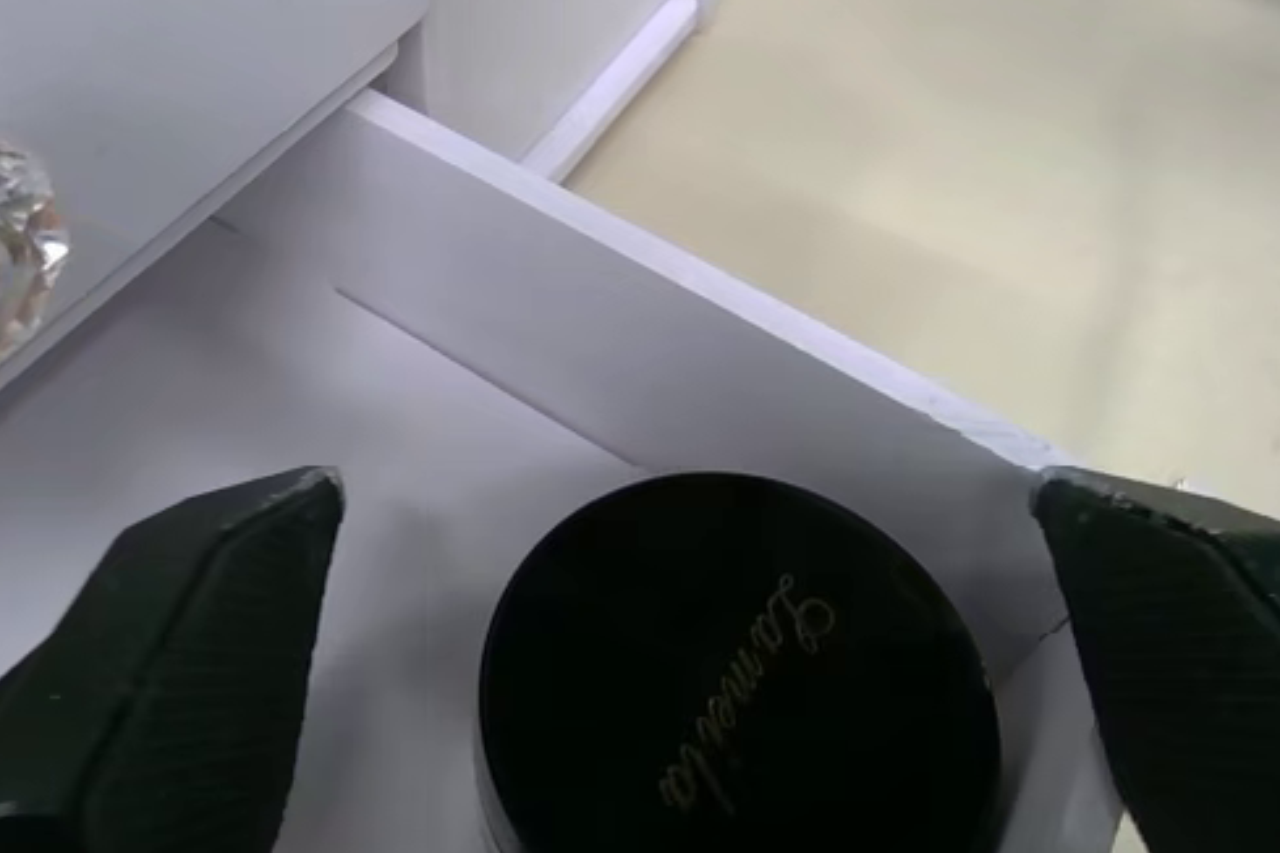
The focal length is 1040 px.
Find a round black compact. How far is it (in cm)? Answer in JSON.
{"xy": [739, 723], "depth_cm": 8.5}
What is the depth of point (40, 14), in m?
0.079
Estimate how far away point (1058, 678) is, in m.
0.094
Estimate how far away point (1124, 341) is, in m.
0.198
